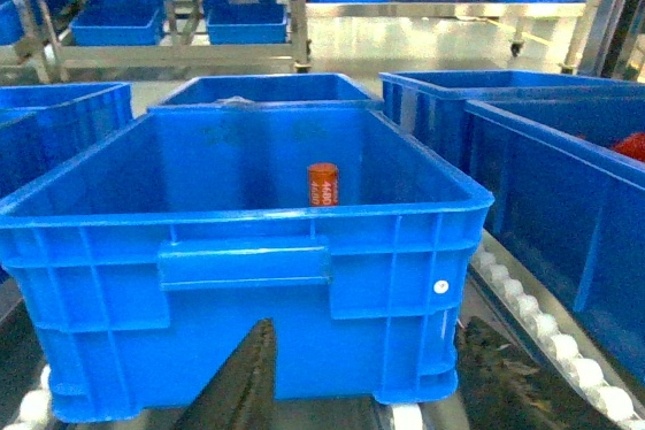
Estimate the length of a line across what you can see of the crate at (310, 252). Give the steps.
True size: about 30.1 cm
Edge pixels: (9, 271), (477, 243)
Size in pixels = sqrt((477 - 9)^2 + (271 - 243)^2) = 469 px
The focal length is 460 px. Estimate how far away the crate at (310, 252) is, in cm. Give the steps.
Depth = focal length * true size / size in pixels = 460 * 30.1 / 469 = 29.5 cm
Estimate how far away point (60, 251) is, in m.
0.283
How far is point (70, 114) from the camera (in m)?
0.775
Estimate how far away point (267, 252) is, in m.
0.277
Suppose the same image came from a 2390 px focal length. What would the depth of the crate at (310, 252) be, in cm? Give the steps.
Depth = focal length * true size / size in pixels = 2390 * 30.1 / 469 = 153.4 cm
